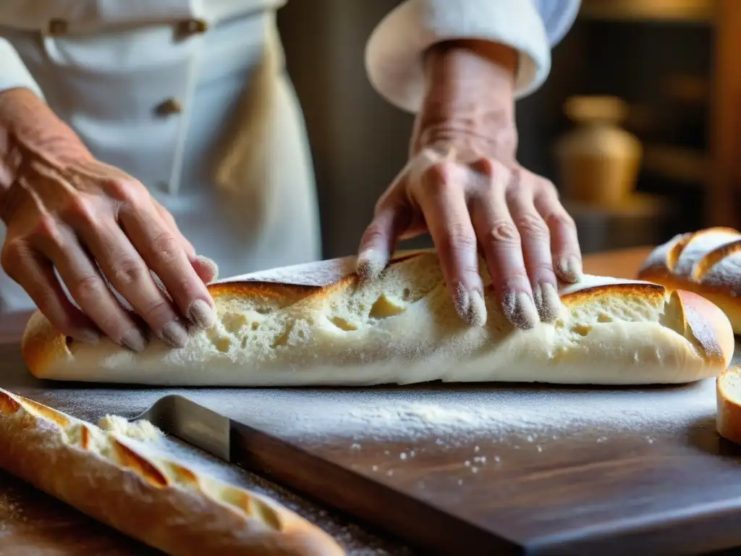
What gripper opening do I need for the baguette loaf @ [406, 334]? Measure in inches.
2.9 inches
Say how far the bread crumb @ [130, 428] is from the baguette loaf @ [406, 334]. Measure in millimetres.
179 millimetres
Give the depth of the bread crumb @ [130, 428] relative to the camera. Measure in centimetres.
78.9 centimetres
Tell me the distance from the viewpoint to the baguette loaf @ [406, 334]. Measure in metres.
0.871 metres
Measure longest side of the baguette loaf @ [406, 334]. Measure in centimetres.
42.3 centimetres
